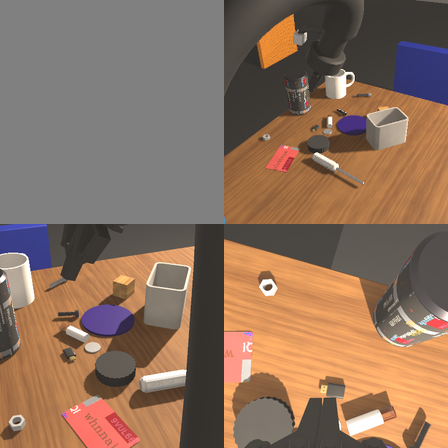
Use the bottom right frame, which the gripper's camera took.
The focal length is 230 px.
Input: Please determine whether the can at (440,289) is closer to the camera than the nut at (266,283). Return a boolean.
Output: true
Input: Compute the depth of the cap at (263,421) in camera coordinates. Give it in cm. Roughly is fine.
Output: 22 centimetres
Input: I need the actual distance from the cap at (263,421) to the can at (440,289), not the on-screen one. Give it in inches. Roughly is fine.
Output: 8 inches
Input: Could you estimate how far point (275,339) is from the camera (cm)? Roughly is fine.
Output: 25 centimetres
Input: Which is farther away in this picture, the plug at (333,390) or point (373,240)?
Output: point (373,240)
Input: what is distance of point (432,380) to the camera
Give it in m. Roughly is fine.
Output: 0.25 metres
